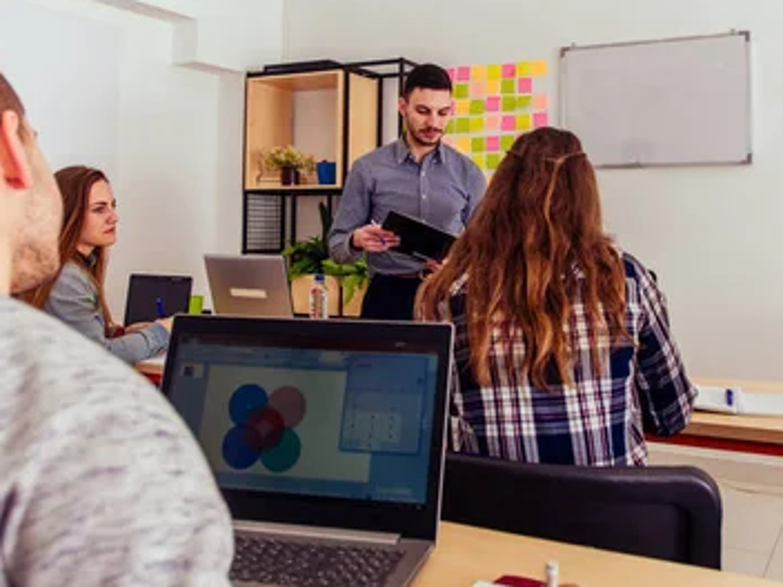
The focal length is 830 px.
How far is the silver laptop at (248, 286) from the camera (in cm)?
278.5
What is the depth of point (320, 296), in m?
3.107
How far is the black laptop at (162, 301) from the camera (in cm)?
358.4
